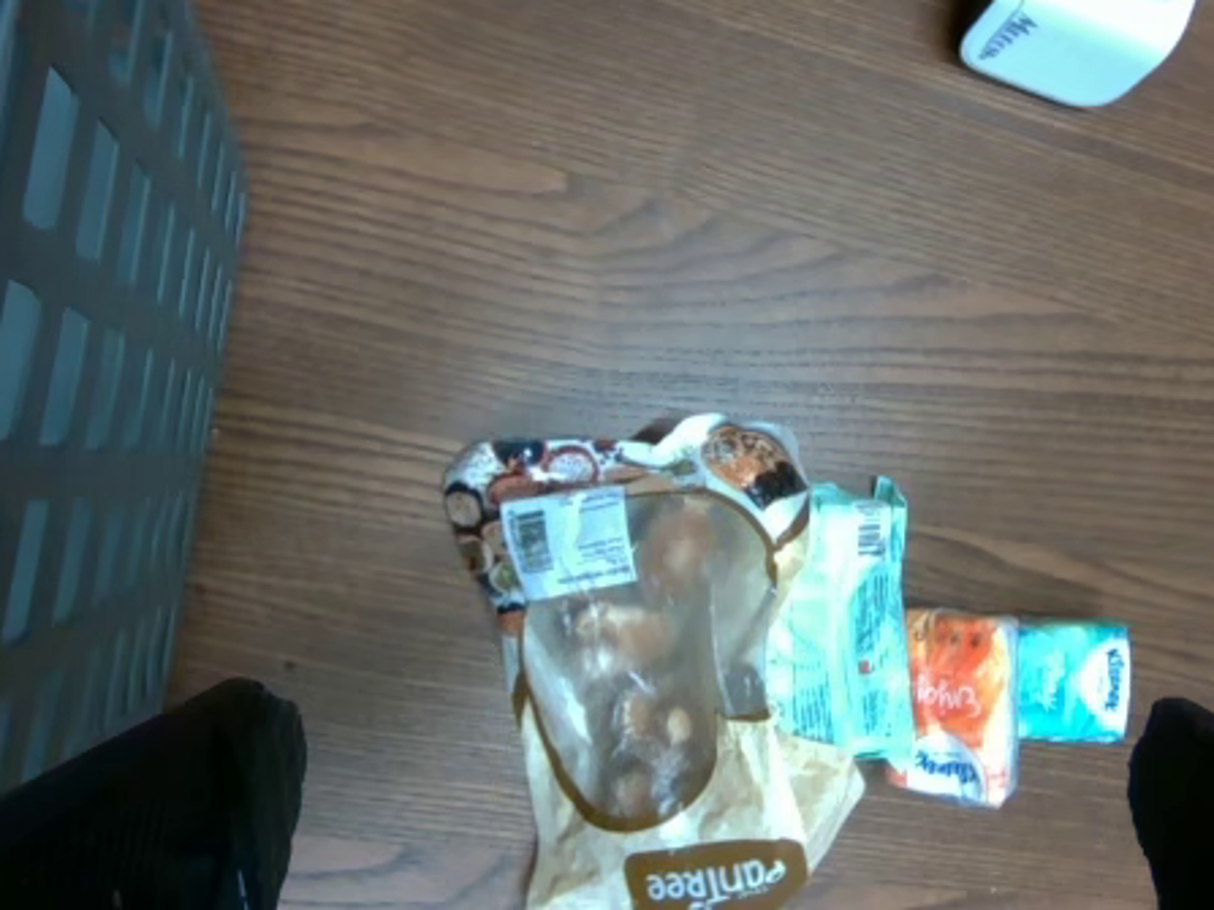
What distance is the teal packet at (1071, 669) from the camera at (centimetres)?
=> 40.0
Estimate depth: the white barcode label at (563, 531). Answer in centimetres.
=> 33.8
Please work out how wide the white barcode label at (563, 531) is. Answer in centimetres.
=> 4.8
